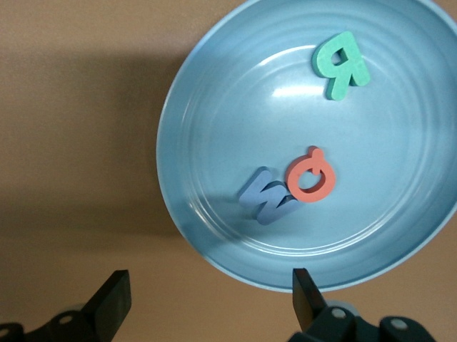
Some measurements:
gap fingertips the blue plate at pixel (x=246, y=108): 4in.
